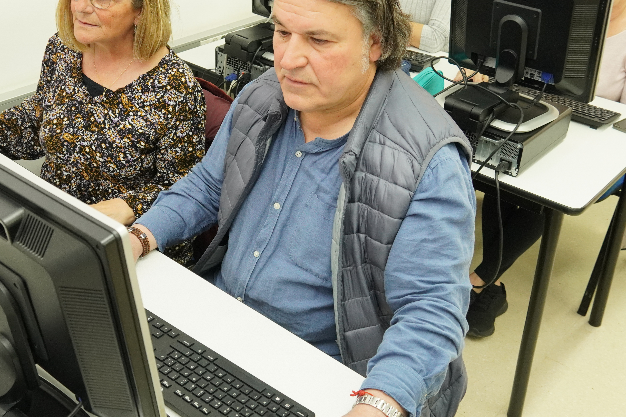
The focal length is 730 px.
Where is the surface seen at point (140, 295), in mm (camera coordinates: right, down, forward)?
(-189, 95, 792)

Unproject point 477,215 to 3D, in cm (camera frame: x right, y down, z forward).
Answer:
(66, 3, 300)

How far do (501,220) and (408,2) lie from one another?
1.29 metres

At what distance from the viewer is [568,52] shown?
6.21 ft

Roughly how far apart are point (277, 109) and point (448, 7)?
1748 millimetres

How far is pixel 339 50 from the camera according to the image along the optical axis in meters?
1.27

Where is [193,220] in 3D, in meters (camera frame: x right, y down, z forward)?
(-0.26, 0.03, 1.57)

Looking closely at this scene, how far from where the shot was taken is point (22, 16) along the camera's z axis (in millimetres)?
2440

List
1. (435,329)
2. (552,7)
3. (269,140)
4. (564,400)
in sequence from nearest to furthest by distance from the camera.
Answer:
(435,329) → (269,140) → (552,7) → (564,400)

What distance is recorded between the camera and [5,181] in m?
0.82

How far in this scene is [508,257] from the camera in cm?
229

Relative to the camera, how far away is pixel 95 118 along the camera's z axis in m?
1.78

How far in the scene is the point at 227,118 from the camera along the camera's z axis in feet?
5.20

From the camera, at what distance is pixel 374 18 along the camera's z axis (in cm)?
128

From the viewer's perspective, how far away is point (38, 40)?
99.7 inches

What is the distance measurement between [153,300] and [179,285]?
0.06 meters

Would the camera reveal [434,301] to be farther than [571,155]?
No

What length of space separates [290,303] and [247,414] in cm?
32

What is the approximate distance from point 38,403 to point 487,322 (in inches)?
67.2

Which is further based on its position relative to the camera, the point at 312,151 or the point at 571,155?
the point at 571,155

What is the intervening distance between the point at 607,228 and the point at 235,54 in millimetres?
1507

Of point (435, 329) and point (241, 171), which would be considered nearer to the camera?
point (435, 329)

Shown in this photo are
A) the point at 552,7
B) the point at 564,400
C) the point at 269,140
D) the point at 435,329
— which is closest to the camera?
the point at 435,329
